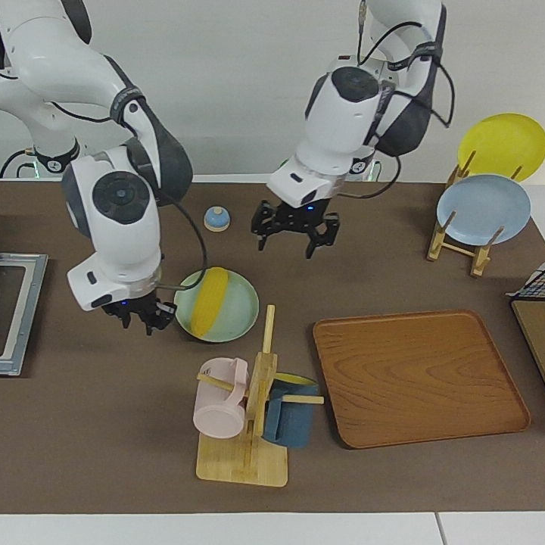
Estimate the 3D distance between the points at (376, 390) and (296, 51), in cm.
122.1
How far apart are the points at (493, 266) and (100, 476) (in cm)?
97.7
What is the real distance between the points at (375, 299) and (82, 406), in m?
0.660
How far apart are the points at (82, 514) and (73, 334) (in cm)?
34.4
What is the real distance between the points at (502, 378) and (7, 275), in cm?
106.7
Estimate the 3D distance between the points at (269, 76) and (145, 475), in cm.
141.3
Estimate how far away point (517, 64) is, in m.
1.675
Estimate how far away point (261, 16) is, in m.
1.500
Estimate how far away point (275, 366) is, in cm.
58.1
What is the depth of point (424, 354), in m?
0.955
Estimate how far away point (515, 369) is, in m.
0.948
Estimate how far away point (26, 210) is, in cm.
117.6
